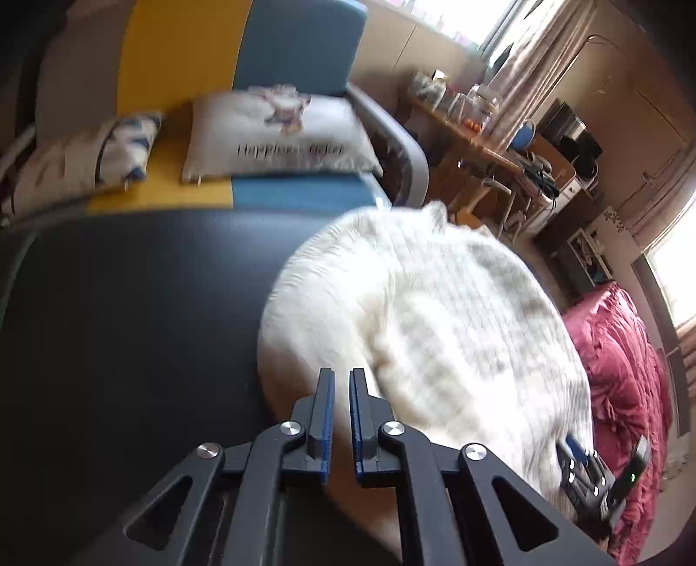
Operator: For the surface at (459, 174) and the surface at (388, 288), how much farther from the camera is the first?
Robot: 69.7 cm.
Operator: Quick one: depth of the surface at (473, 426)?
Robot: 18.3 cm.
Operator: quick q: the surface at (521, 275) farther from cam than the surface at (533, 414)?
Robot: Yes.
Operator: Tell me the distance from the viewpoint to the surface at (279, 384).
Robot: 16.1 cm.
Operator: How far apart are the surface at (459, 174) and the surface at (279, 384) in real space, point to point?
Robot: 110.5 cm.
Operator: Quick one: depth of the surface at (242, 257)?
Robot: 22.8 cm.
